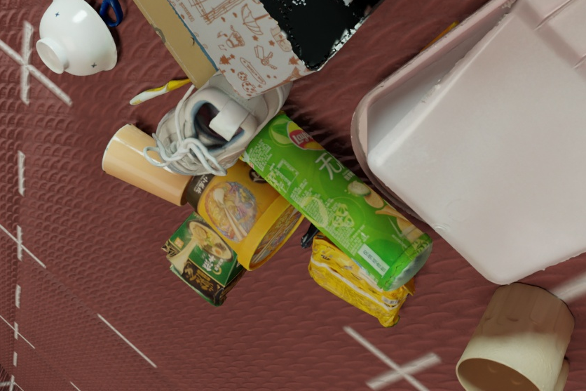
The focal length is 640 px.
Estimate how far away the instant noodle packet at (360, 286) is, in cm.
77.4
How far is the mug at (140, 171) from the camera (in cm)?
89.2
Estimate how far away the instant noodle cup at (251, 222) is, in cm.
77.2
